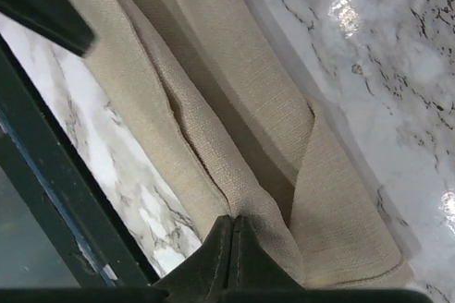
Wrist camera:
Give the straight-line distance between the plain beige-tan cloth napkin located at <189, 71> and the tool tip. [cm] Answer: 7.5 centimeters
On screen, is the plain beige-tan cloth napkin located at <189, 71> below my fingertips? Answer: no
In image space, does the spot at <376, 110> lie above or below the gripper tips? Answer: above
